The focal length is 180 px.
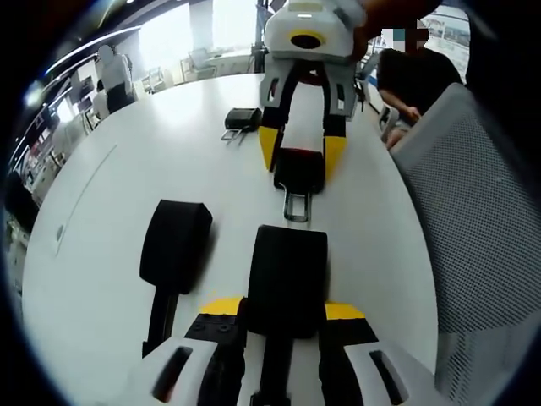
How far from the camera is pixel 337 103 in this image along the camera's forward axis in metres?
0.15

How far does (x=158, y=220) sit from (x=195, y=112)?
0.28 meters

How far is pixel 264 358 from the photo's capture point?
0.314 feet

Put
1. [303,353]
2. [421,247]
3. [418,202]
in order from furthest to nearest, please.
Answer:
[418,202]
[421,247]
[303,353]

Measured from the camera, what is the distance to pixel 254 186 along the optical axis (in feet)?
0.59

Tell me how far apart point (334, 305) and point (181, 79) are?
4.26 metres

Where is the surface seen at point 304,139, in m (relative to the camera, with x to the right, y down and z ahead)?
(0.037, -0.106, 0.233)

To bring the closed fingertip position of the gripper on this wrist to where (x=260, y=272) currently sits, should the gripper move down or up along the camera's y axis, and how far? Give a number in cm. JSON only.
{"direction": "up", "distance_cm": 2.4}

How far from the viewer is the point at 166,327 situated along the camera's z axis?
10.1 centimetres

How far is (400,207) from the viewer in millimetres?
174

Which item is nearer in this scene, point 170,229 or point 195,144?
point 170,229

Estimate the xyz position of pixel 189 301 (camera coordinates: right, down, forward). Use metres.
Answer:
(-0.070, 0.068, 0.117)

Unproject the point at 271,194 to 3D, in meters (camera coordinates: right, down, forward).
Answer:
(-0.007, -0.021, 0.176)

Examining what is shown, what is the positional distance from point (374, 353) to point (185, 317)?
0.422 feet

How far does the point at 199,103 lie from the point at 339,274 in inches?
16.79

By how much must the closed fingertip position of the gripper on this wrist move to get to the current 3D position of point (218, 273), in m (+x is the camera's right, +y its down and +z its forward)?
(-0.051, -0.012, 0.015)

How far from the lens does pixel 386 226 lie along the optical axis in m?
0.16

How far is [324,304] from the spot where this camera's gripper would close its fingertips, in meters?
0.03

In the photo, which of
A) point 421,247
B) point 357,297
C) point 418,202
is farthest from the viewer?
point 418,202

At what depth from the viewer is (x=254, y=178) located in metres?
0.19

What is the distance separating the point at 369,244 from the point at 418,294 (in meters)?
0.07

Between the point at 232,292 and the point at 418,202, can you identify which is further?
the point at 418,202

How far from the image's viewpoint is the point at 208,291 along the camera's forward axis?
0.12 m

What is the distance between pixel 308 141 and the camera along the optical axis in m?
0.23

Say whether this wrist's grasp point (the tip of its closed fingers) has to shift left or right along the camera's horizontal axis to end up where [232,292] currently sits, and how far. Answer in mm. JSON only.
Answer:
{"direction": "left", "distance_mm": 39}

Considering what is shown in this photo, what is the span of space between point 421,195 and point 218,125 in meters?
0.32
